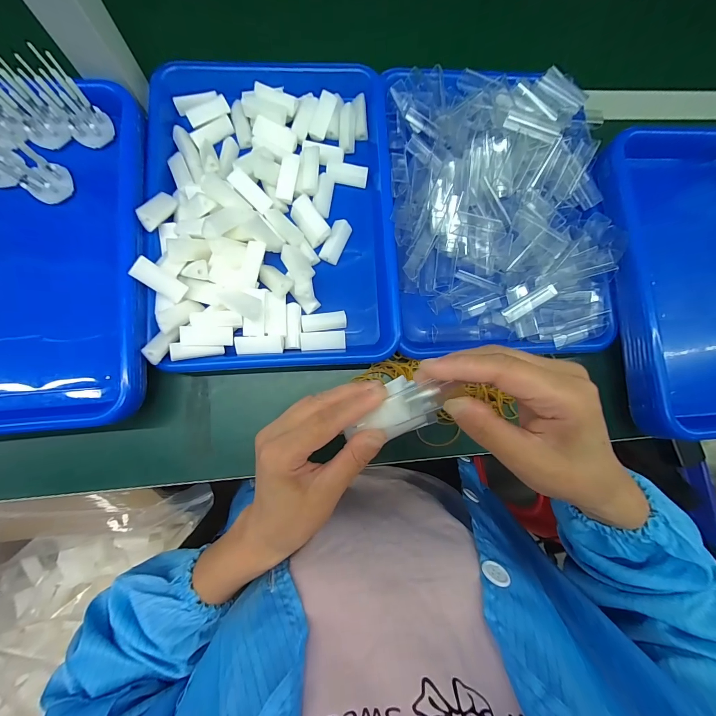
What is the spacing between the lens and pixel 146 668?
0.242m

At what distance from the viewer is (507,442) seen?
187 mm

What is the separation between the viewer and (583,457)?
0.176 metres

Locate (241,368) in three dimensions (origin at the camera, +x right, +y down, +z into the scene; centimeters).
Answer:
(-11.4, 1.1, 32.1)

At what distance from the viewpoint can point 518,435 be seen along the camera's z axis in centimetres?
18.6

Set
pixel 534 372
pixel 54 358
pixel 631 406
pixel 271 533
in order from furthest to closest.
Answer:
pixel 631 406, pixel 54 358, pixel 271 533, pixel 534 372

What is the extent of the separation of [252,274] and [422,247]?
0.177 m

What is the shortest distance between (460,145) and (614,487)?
352mm

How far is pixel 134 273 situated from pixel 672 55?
2177 mm

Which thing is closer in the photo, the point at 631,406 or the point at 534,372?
the point at 534,372

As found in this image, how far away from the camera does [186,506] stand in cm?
43.2

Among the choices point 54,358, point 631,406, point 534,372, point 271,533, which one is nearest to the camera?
point 534,372

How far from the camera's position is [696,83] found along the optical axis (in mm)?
1264

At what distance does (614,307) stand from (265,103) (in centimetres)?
43.3

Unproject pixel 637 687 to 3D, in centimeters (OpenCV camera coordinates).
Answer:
(17.6, 20.7, 20.6)

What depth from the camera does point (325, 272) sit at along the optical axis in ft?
1.172

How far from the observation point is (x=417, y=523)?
0.311 metres

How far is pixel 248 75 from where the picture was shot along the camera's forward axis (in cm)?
36.1

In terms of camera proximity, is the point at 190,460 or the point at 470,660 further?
the point at 190,460

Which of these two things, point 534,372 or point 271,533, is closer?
point 534,372

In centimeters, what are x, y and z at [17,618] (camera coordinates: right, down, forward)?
(-46.7, 35.8, 45.1)

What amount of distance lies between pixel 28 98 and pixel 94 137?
50 mm

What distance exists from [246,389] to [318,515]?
0.168 meters
